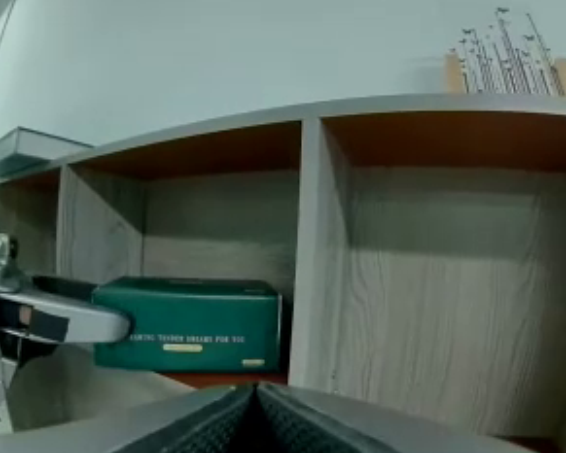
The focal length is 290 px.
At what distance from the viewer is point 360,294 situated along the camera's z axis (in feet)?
0.981

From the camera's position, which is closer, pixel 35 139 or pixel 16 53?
pixel 35 139

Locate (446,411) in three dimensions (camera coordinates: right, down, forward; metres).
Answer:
(0.175, 0.190, 0.256)

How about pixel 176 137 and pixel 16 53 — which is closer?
pixel 176 137

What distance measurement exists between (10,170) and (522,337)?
0.712 meters

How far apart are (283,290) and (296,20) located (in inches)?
13.74

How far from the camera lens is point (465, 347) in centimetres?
25.6

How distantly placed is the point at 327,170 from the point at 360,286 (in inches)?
5.78

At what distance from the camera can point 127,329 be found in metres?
0.196

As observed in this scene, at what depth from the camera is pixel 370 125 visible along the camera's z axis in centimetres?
19.3

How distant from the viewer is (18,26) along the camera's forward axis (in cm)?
89.1

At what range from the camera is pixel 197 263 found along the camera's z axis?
38.4cm

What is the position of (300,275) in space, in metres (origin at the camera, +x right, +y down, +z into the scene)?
(0.011, 0.031, 0.185)

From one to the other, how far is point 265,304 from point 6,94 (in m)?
1.363

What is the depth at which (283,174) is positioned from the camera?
341mm

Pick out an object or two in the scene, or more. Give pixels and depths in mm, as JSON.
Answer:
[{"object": "pack", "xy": [189, 327], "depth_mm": 211}]

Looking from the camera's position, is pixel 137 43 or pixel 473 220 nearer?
pixel 473 220

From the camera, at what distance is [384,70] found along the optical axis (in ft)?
0.996
